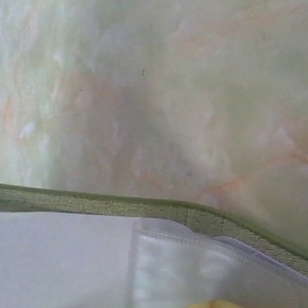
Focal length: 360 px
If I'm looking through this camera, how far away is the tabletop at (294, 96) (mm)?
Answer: 84 mm
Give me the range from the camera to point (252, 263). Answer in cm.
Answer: 9.1 cm
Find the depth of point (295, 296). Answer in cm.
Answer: 8.1 cm
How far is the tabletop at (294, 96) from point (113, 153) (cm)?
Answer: 8.8 cm
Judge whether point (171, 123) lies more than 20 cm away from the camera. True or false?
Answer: false
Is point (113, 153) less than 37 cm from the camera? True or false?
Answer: true
